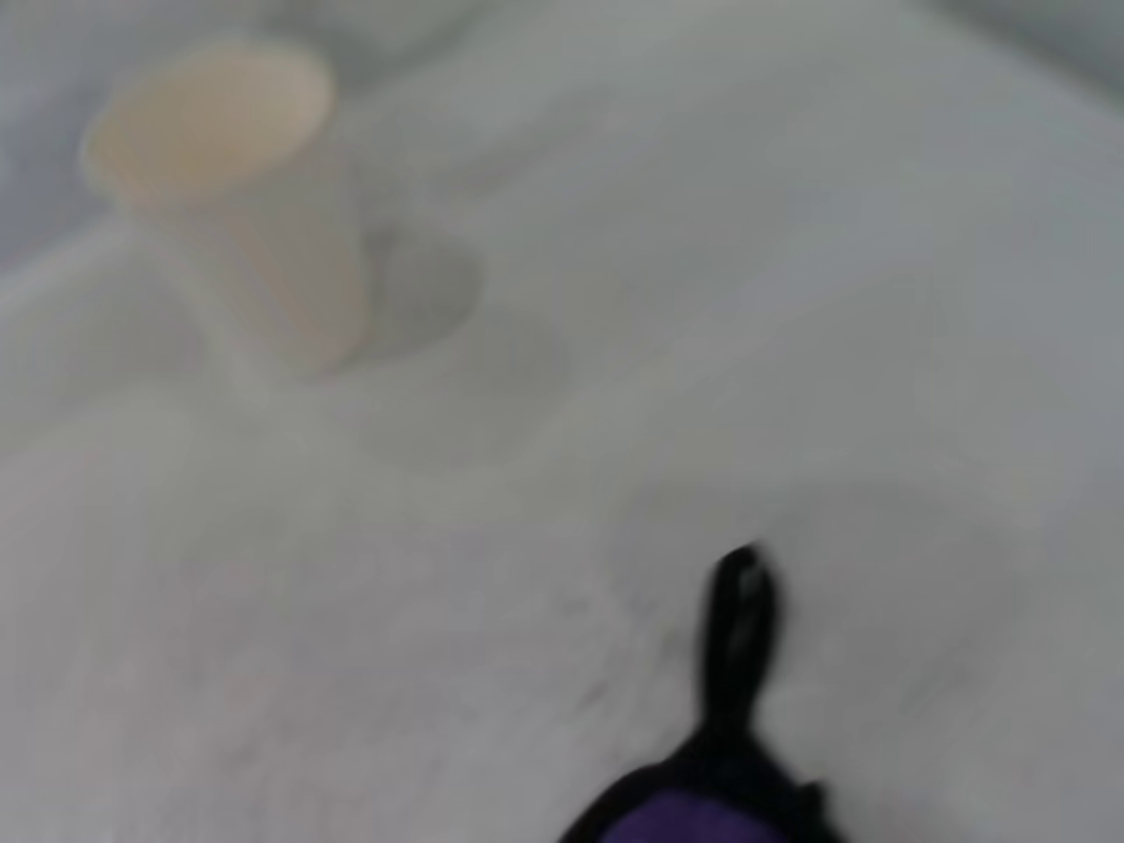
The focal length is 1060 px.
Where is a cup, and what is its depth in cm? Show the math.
Location: (213, 150)
Edges: (163, 67), (369, 328)
Span in pixels = sqrt((369 - 163)^2 + (328 - 67)^2) = 333 px
Real span: about 10.4 cm
Depth = focal length * real span / span in pixels = 1060 * 10.4 / 333 = 33.1 cm
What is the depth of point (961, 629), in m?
0.284
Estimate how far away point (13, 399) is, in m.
0.395
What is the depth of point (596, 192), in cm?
41.4
